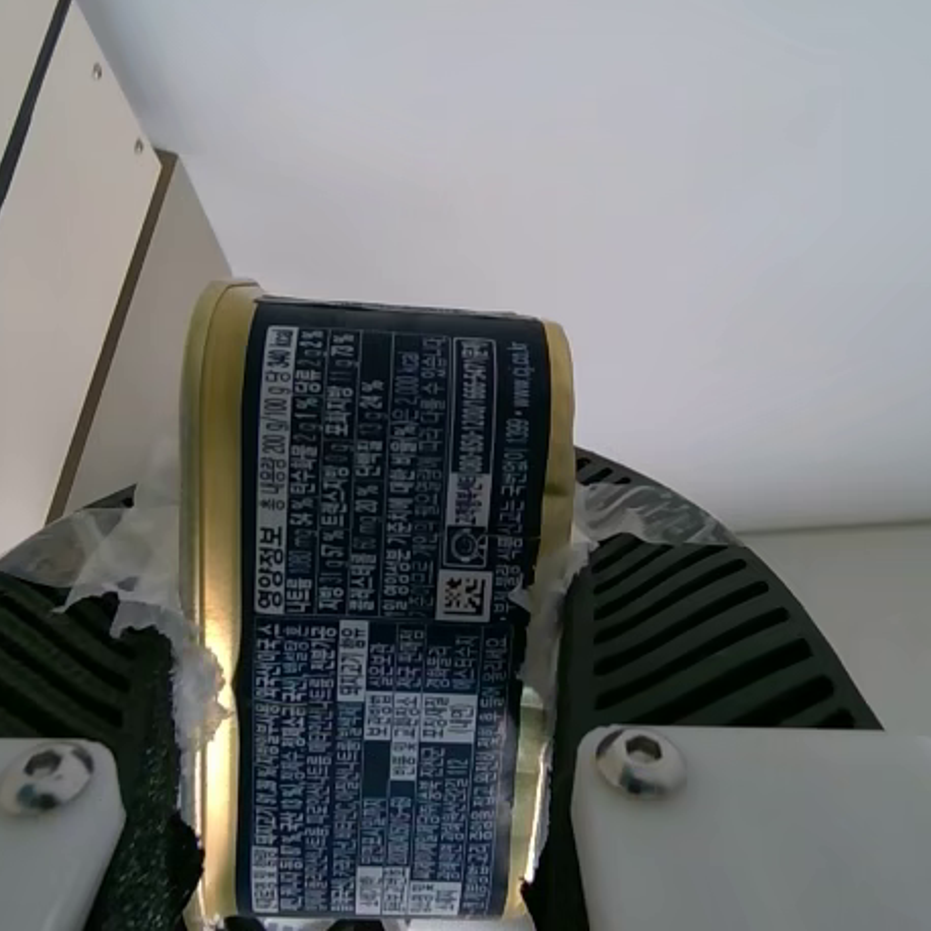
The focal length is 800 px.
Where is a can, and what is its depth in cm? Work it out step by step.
Location: (397, 606)
Opposite edges: (183, 600), (511, 600)
Size in pixels = 511 - 183 = 328 px
Physical size: about 4.1 cm
Distance = focal length * physical size / size in pixels = 800 * 4.1 / 328 = 10.0 cm
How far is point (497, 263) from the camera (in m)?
0.95
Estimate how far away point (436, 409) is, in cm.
9.8
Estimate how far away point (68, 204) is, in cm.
72.5
